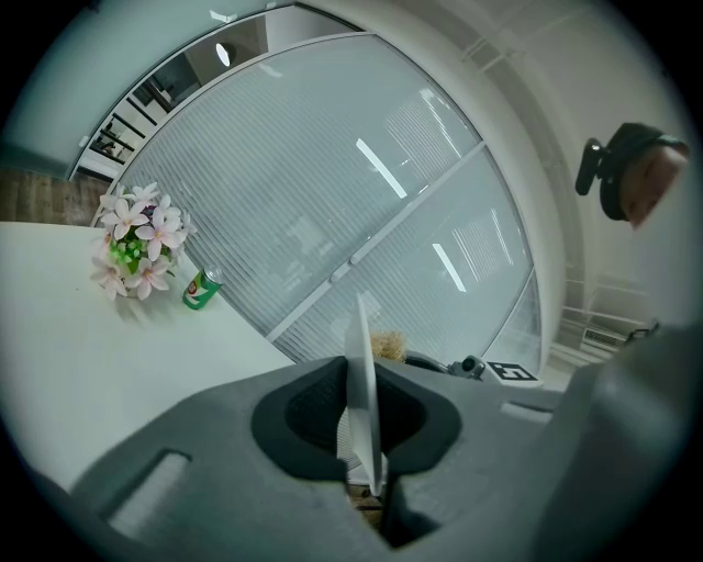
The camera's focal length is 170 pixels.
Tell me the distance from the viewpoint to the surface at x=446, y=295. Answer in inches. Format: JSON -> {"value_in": 30.1}
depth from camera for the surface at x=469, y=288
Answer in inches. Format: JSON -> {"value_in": 31.7}
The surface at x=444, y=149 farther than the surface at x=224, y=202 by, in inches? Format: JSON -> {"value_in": 7.2}
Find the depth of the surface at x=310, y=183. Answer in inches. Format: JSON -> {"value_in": 21.8}
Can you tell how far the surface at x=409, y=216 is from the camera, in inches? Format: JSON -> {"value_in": 26.0}
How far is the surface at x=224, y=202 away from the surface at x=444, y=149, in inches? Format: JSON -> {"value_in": 41.1}
